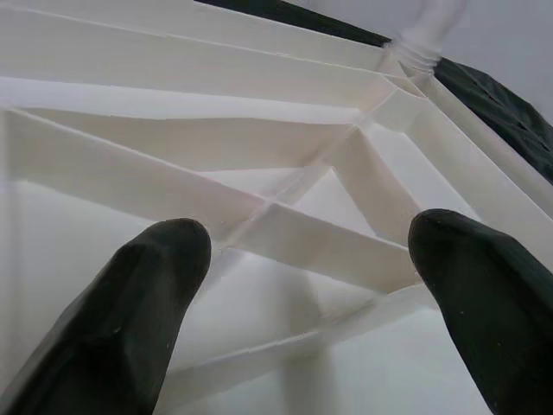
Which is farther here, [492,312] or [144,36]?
[144,36]

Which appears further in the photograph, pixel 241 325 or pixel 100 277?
pixel 241 325

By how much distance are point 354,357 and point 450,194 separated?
150 millimetres

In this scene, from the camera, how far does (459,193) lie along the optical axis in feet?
0.78

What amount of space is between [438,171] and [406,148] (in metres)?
0.03

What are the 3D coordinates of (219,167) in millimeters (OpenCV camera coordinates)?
(-28, -19, 163)

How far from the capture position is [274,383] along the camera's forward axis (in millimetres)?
110

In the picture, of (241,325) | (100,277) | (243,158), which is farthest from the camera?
(243,158)

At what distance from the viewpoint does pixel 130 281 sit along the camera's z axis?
0.209 ft

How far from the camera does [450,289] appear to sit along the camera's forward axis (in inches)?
3.30

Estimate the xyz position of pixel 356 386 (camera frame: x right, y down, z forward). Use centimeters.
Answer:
(2.6, 6.2, 12.2)

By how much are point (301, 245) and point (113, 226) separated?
68 millimetres

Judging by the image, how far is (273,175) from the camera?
17.9 cm

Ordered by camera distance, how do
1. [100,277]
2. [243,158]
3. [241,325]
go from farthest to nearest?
[243,158] → [241,325] → [100,277]

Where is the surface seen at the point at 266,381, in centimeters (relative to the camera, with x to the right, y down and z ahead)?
(-0.4, 5.4, 10.9)

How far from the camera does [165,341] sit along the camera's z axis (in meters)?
0.07

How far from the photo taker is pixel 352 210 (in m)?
0.18

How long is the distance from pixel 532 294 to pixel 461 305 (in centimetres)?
2.0

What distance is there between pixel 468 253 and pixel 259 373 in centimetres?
7.1

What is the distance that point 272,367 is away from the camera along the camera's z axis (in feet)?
0.37

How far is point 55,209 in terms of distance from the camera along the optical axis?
0.11 m

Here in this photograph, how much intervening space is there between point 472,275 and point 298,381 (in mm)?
66

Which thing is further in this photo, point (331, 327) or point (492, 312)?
point (331, 327)
